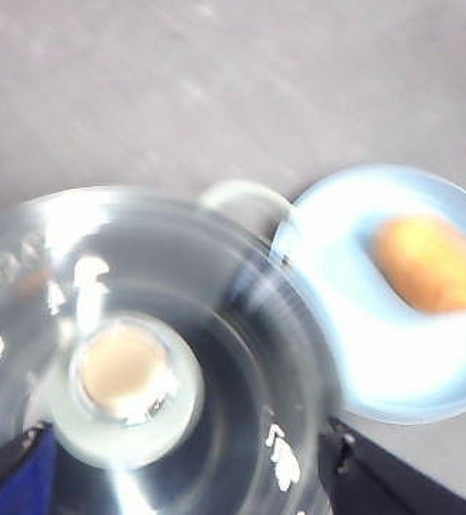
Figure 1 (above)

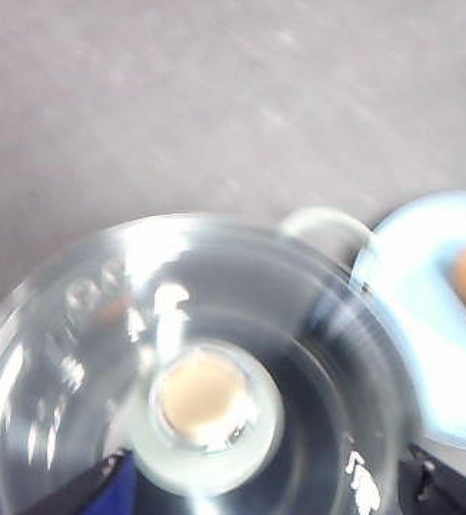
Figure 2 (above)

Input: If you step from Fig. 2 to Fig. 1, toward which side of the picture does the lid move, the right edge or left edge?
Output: Left edge
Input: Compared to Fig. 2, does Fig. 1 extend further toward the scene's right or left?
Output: Right
